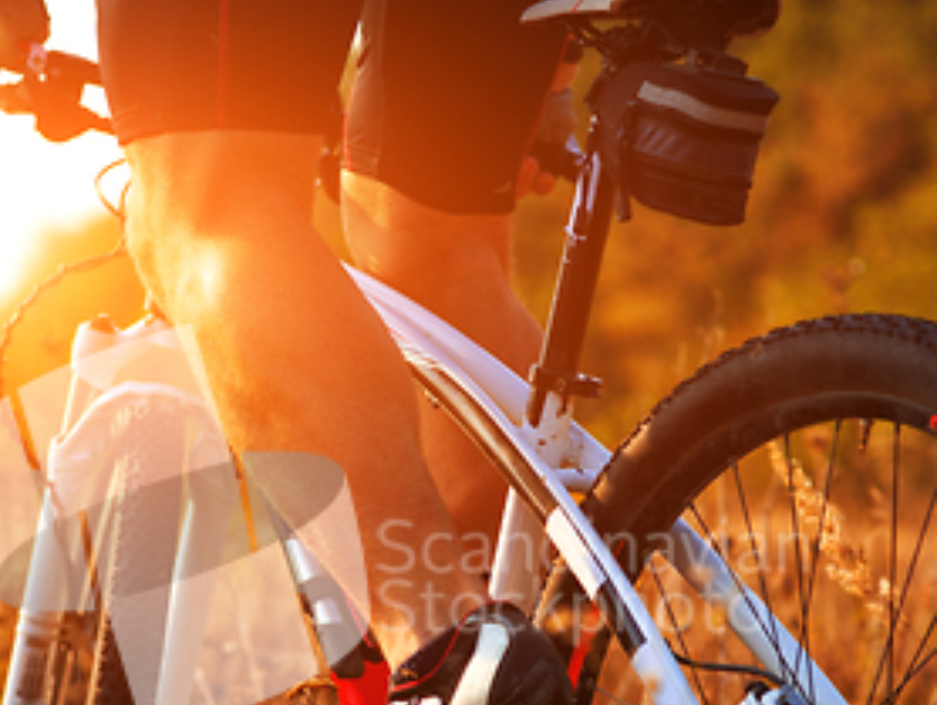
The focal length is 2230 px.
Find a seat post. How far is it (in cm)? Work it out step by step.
Position in the image: (574, 288)
Edge pixels: (534, 426), (594, 126)
Size in pixels = √((594 - 534)² + (426 - 126)²) = 306 px
Actual size ≈ 22.9 cm
Distance from the camera = focal length · actual size / size in pixels = 2230 · 22.9 / 306 = 166.9 cm
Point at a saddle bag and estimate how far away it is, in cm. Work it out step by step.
Position in the image: (682, 136)
Edge pixels: (591, 89), (753, 170)
Size in pixels = √((753 - 591)² + (170 - 89)²) = 181 px
Actual size ≈ 12.6 cm
Distance from the camera = focal length · actual size / size in pixels = 2230 · 12.6 / 181 = 155.2 cm
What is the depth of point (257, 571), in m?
2.01
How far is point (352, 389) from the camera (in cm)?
157.9
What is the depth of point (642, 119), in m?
1.56
